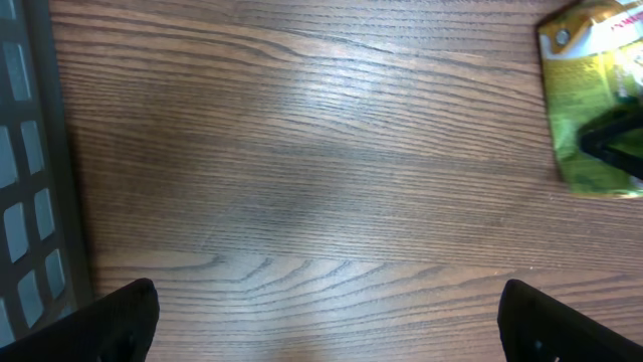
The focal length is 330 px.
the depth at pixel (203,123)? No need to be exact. 9 inches.
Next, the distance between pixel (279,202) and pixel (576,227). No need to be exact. 10 inches.
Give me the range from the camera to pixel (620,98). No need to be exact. 8 inches.
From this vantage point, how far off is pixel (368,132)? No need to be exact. 9 inches.
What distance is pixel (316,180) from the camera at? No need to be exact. 9 inches.
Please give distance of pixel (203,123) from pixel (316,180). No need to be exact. 3 inches.
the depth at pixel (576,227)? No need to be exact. 11 inches.
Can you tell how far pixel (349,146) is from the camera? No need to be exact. 9 inches.
